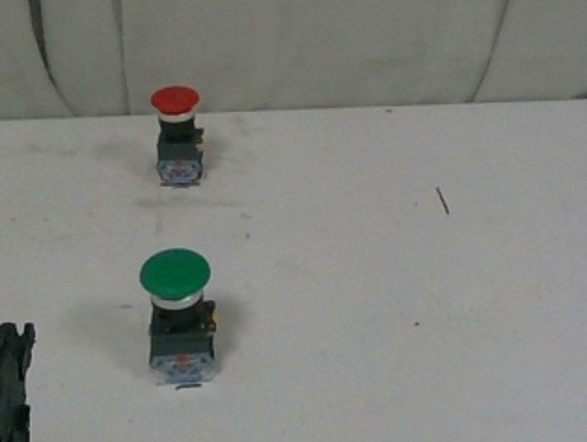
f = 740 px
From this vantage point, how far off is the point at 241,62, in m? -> 0.671
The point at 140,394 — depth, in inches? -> 17.0
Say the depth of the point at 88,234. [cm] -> 55.3
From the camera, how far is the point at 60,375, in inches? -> 17.3
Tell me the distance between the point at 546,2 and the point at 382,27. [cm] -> 14.3
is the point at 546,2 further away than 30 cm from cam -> yes
